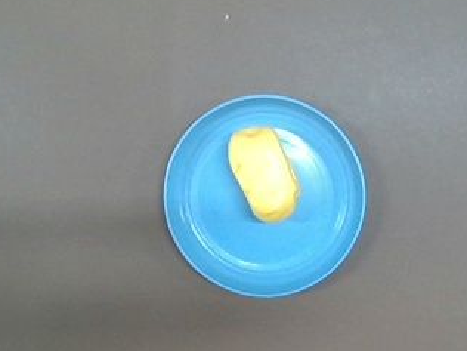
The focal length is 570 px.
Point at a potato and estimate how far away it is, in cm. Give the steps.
Pixel: (262, 172)
Opposite edges: (242, 128), (286, 216)
Apparent size = √((286 − 242)² + (216 − 128)²) = 98 px
Real size ≈ 9.1 cm
Depth = focal length × real size ÷ apparent size = 570 × 9.1 ÷ 98 = 52.9 cm
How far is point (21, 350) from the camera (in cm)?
61.2
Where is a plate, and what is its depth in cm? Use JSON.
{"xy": [321, 239], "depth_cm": 57.8}
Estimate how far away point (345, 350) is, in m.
0.604
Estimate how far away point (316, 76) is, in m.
0.561
